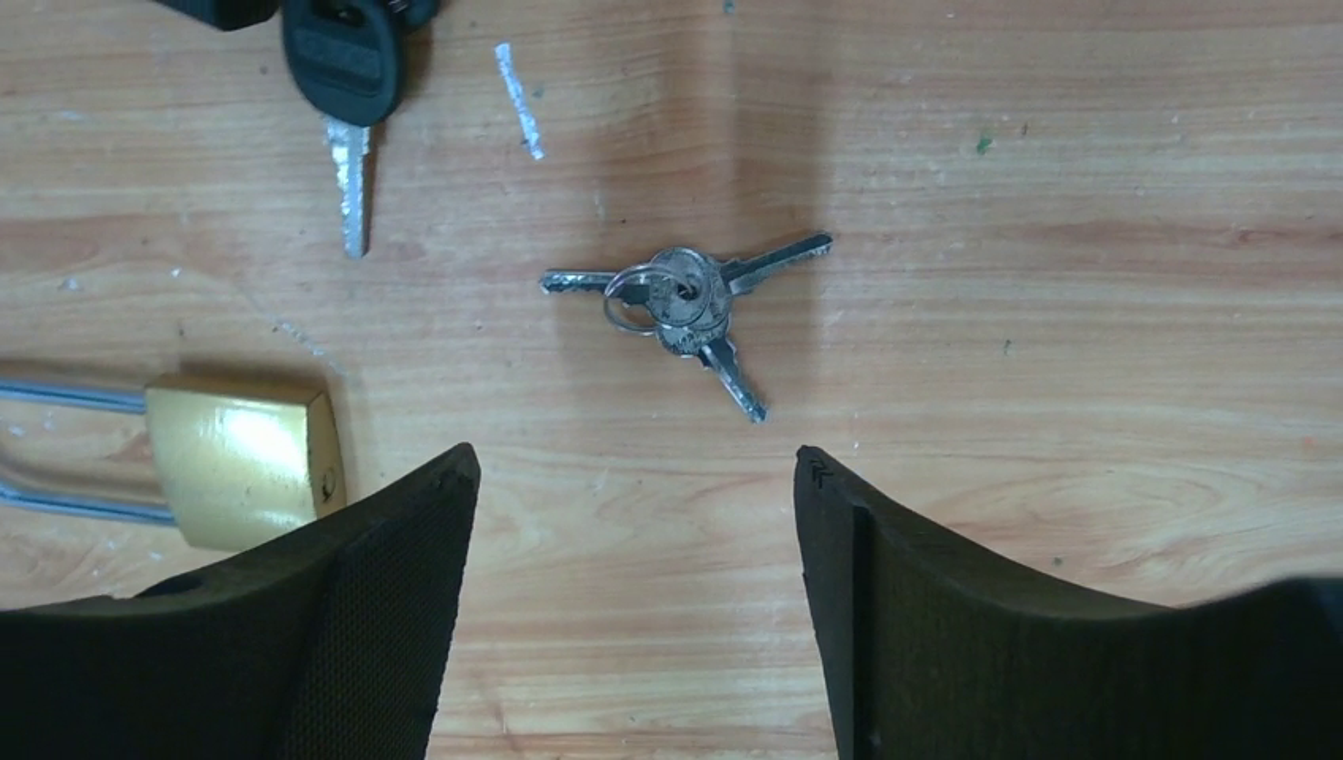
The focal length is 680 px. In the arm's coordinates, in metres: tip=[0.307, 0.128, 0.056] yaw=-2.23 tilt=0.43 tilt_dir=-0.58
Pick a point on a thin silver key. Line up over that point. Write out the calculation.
Thin silver key: at (347, 138)
Going straight down, the gripper lands at: (649, 378)
Gap right in the picture ≈ -0.070 m
Gap up in the picture ≈ 0.065 m
Picture right, in the arm's axes = (cos(yaw), sin(yaw)) = (cos(-2.23), sin(-2.23)) = (-0.612, -0.790)
Picture up, in the arm's axes = (-sin(yaw), cos(yaw)) = (0.790, -0.612)
Move = gap right × picture right + gap up × picture up = -0.070 × (-0.612, -0.790) + 0.065 × (0.790, -0.612) = (0.094, 0.016) m
New position = tip + move = (0.307, 0.128) + (0.094, 0.016) = (0.401, 0.144) m
Length of the move = √(0.094² + 0.016²) = 0.095 m
Lined up already (within 0.02 m)? 0.095 ≥ 0.02, so no
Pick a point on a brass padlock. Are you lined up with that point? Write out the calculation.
Brass padlock: at (244, 444)
Going straight down, the gripper lands at: (649, 378)
Gap right in the picture ≈ -0.110 m
Gap up in the picture ≈ -0.015 m
Picture right, in the arm's axes = (cos(yaw), sin(yaw)) = (cos(-2.23), sin(-2.23)) = (-0.612, -0.790)
Picture up, in the arm's axes = (-sin(yaw), cos(yaw)) = (0.790, -0.612)
Move = gap right × picture right + gap up × picture up = -0.110 × (-0.612, -0.790) + (-0.015) × (0.790, -0.612) = (0.055, 0.096) m
New position = tip + move = (0.307, 0.128) + (0.055, 0.096) = (0.362, 0.224) m
Length of the move = √(0.055² + 0.096²) = 0.111 m
Lined up (within 0.02 m)? 0.111 ≥ 0.02, so no
